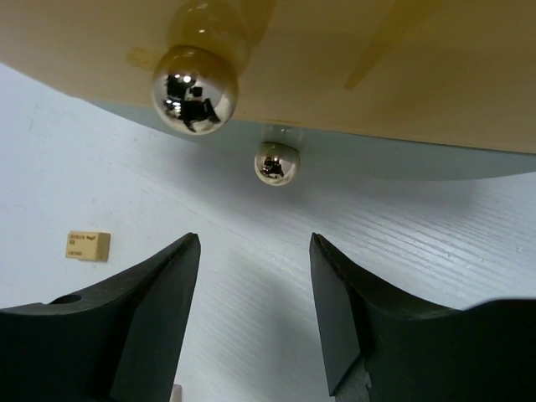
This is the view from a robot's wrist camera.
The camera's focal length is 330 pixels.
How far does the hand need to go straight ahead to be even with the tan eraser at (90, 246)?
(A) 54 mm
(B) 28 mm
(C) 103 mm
A
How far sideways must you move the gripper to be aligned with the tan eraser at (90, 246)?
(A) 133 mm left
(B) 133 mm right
A
